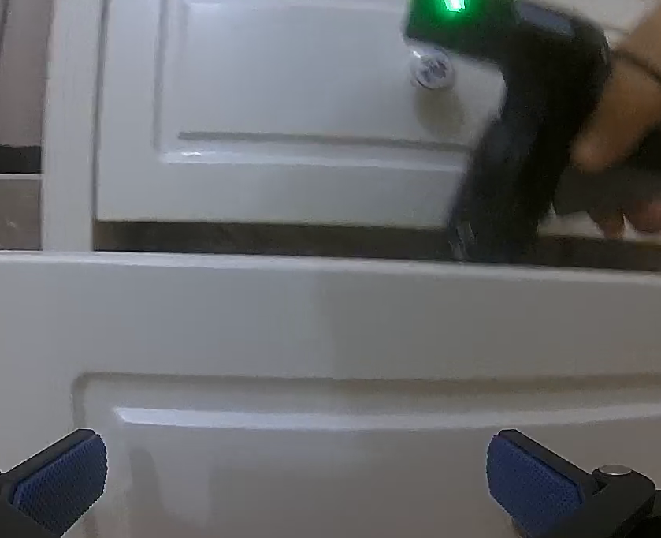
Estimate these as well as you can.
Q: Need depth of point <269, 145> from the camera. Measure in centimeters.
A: 35.0 cm
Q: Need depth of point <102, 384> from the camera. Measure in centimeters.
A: 18.2 cm
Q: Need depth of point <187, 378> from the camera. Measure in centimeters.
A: 18.5 cm
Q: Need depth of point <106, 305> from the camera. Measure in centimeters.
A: 17.7 cm
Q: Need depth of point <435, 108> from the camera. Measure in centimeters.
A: 35.7 cm
